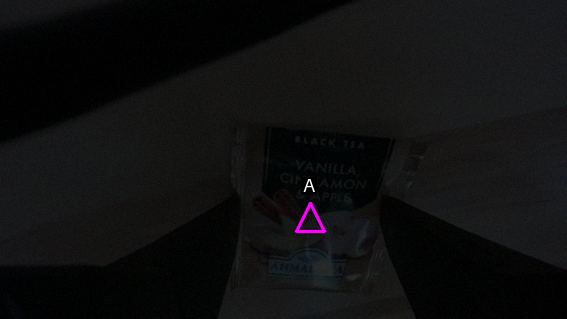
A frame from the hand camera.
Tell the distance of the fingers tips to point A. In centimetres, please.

0.2

